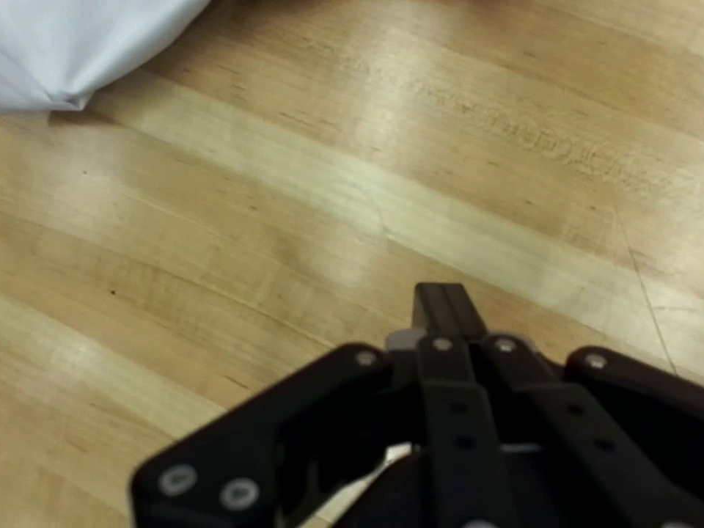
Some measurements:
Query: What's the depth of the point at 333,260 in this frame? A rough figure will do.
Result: About 238 millimeters.
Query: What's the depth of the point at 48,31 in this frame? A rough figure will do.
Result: About 224 millimeters.
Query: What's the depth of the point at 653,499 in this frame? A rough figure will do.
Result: About 73 millimeters.
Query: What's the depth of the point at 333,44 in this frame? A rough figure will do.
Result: About 226 millimeters.
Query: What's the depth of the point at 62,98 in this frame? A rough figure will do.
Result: About 229 millimeters.
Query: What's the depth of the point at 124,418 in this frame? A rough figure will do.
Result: About 273 millimeters.
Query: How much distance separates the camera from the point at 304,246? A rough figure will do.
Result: The camera is 240 millimeters from the point at 304,246.
